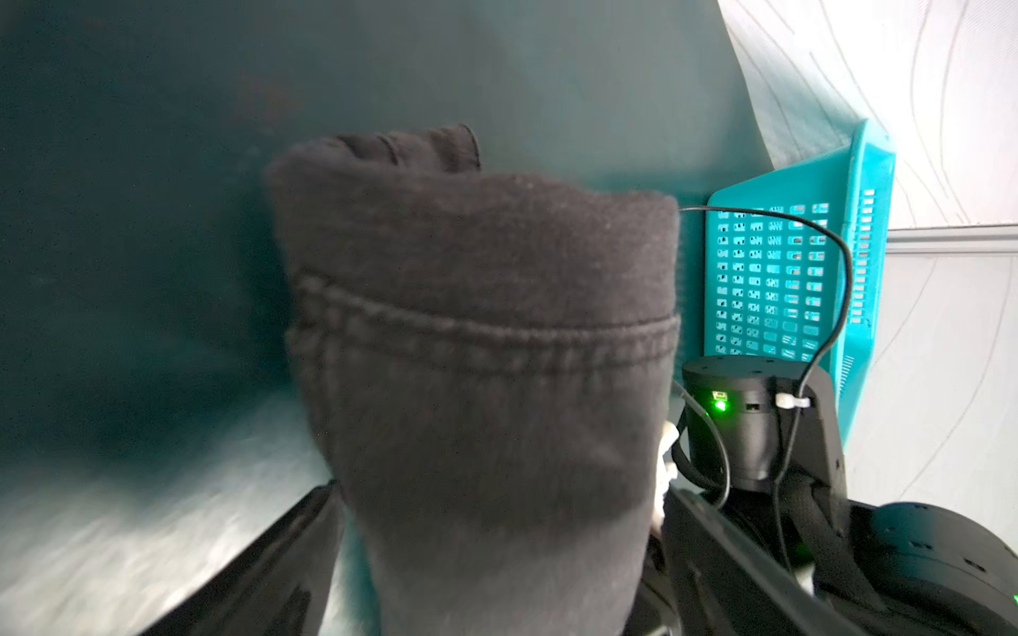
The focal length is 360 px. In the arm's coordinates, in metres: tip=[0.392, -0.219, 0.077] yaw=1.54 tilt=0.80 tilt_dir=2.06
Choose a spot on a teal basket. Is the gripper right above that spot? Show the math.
Teal basket: pixel (770, 275)
Going straight down, the gripper lands at: (394, 429)
Gap right in the image ~ 0.293 m
Gap up in the image ~ 0.055 m
Image right, in the arm's axes = (cos(yaw), sin(yaw)) = (cos(1.54), sin(1.54)) = (0.031, 1.000)
Image up, in the arm's axes = (-sin(yaw), cos(yaw)) = (-1.000, 0.031)
Move = gap right * image right + gap up * image up = 0.293 * (0.031, 1.000) + 0.055 * (-1.000, 0.031) = (-0.046, 0.295) m
Target = tip + move = (0.392, -0.219) + (-0.046, 0.295) = (0.346, 0.076) m
Distance to move = sqrt((-0.046)**2 + 0.295**2) = 0.299 m
Lined up (within 0.02 m)? 0.299 >= 0.02, so no
